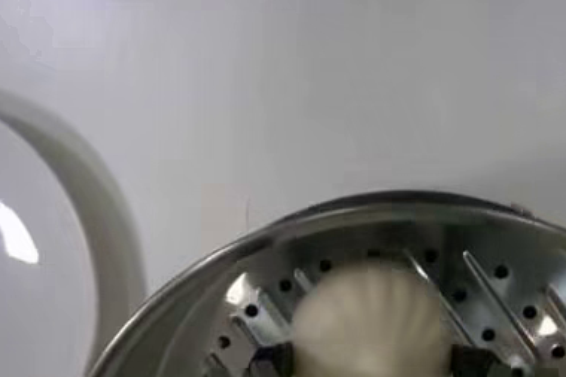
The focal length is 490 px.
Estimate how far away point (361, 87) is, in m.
0.38
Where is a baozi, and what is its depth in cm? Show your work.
Location: (371, 328)
Opposite edges: (291, 330), (450, 330)
Apparent span = 450 − 291 = 159 px
Physical span ≈ 7.6 cm
Distance = focal length × physical span ÷ apparent span = 490 × 7.6 ÷ 159 = 23.4 cm
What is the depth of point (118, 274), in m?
0.41
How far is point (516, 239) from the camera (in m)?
0.24
